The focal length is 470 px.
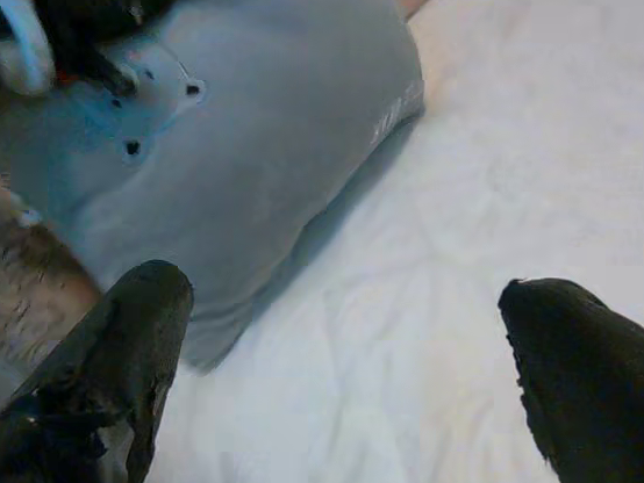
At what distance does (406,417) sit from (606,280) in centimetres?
16.4

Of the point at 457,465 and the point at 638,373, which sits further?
the point at 457,465

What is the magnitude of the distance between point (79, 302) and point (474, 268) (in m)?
0.336

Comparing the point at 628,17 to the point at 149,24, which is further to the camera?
the point at 628,17

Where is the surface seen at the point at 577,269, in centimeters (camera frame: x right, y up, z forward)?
(17.5, -2.0, 32.6)

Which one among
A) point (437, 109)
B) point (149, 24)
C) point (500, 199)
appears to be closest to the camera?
point (149, 24)

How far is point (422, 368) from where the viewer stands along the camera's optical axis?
299 mm

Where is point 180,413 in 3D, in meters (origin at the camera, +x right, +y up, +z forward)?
(-0.100, -0.122, 0.326)

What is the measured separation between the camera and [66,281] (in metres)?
0.406

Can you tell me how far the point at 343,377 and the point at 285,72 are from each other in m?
0.232

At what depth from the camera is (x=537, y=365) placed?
0.089m

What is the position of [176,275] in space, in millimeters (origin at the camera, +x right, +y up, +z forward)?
(-31, -7, 98)

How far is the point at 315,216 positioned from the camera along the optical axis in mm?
425

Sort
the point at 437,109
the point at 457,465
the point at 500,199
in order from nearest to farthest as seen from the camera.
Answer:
the point at 457,465 → the point at 500,199 → the point at 437,109

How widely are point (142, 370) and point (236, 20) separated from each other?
0.340 metres

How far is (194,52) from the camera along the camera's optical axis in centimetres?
32.8

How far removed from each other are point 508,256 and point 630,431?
299mm

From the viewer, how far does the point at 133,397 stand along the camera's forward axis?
0.067m

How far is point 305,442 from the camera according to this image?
0.946ft

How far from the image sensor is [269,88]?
351mm

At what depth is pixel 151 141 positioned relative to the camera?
0.998 ft

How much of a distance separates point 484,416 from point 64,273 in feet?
1.169

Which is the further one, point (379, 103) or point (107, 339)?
point (379, 103)
